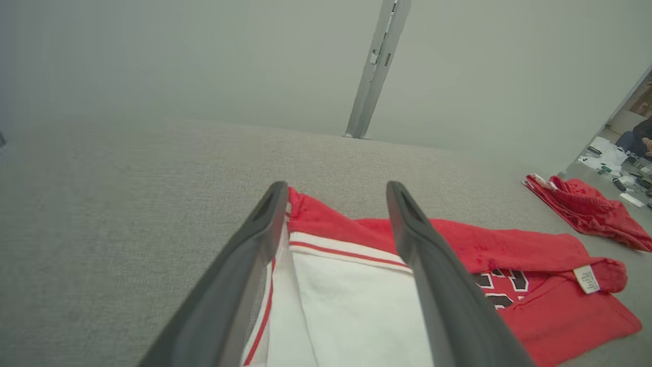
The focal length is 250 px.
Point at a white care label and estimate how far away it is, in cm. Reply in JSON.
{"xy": [585, 276], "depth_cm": 28.3}
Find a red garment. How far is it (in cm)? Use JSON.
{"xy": [598, 217], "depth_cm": 39.1}
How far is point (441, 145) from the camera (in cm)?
91.0
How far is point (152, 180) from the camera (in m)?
0.280
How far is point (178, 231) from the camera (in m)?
0.235
